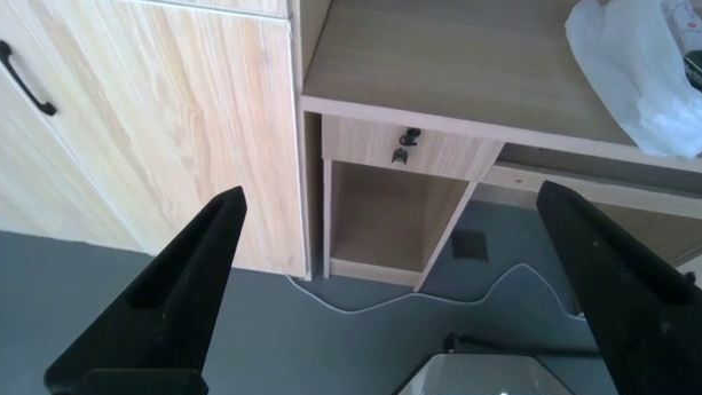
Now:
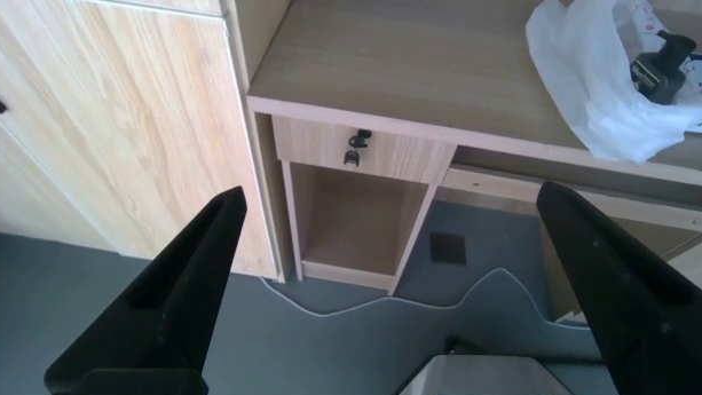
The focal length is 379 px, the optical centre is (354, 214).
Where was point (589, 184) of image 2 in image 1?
[632, 180]
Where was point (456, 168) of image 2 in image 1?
[500, 166]
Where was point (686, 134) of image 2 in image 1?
out of view
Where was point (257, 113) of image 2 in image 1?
[306, 113]
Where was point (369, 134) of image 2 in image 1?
[418, 132]
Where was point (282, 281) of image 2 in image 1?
[308, 279]
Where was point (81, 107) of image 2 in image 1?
[131, 108]
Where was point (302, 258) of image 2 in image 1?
[331, 256]
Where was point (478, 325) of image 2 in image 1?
[503, 320]
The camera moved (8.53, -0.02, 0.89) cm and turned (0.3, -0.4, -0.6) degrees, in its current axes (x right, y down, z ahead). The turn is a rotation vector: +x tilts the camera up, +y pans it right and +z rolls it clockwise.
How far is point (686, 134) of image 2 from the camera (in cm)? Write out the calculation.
Same point in image 1: out of view, so can't triangulate
Depth by eye ≈ 59.9 cm
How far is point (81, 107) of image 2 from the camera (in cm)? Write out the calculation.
Same point in image 1: (131, 108)
Lens distortion: small
Without the rotation = (131, 108) rotated by (-0.3, 0.4, 0.6) degrees = (136, 108)
Disparity in x = 136 - 81 = 55 px
Pixels from centre = 136 - 354 = -218 px
Depth = (focal length · move right - pixels from centre · move ahead) / disparity = (379 · 8.53 - (-218) · 0.89) / 55 = (3232.87 - (-194.02)) / 55 = 3426.89 / 55 = 62.3 cm
